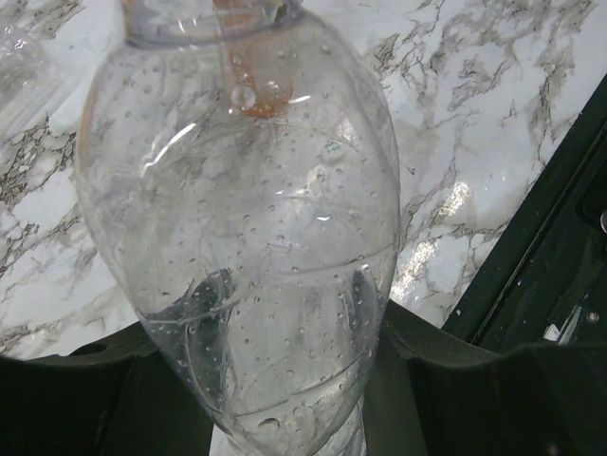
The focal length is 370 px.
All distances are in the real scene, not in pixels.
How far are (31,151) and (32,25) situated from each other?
0.13 m

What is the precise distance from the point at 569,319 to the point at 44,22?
59.3 centimetres

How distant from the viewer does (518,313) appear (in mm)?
354

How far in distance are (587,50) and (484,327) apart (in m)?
0.33

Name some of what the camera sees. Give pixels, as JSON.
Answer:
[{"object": "clear bottle", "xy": [246, 238]}]

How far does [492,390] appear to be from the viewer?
0.129 ft

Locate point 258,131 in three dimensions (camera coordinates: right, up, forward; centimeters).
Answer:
(-6.1, 12.9, 47.5)

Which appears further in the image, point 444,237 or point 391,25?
point 391,25

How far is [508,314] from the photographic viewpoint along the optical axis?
0.35m

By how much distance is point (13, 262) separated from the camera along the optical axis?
32.5cm

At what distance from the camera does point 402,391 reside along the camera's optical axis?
0.204ft

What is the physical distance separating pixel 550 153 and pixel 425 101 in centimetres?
14.2

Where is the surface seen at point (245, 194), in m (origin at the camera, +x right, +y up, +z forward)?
(-0.070, 0.044, 0.431)

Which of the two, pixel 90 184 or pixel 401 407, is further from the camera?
pixel 90 184

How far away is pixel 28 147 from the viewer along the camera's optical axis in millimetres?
344

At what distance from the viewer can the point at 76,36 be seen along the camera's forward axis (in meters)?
0.37

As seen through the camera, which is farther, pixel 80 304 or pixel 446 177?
pixel 446 177

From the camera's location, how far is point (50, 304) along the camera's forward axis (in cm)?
32.2
